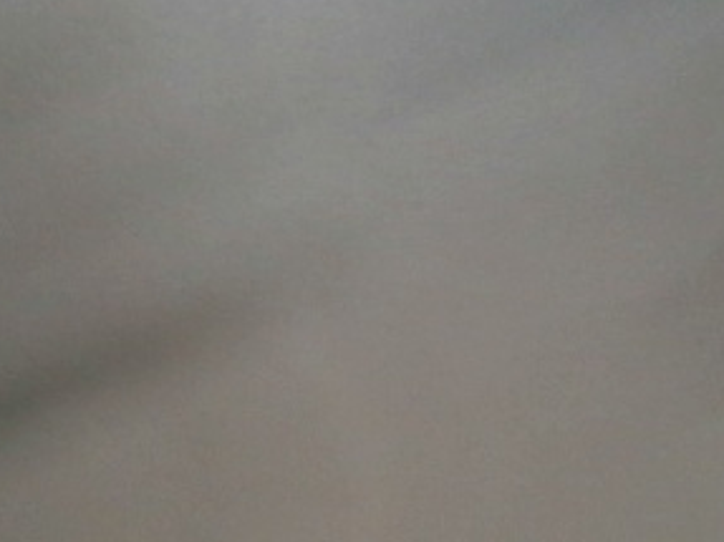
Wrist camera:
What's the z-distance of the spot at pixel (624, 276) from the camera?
358 millimeters
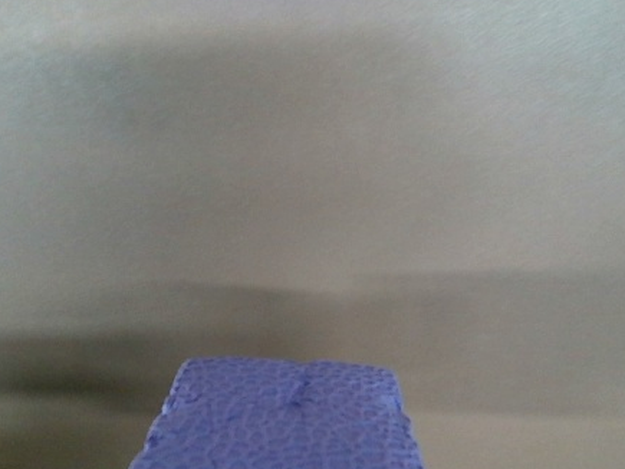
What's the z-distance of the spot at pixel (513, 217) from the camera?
207 millimeters
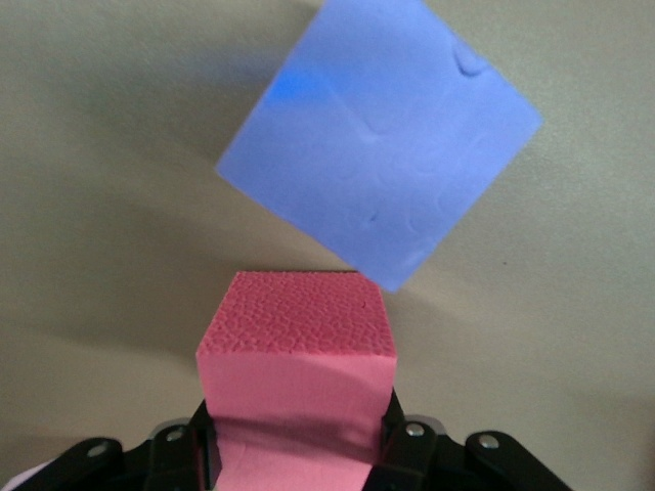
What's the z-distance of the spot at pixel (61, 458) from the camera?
102 millimeters
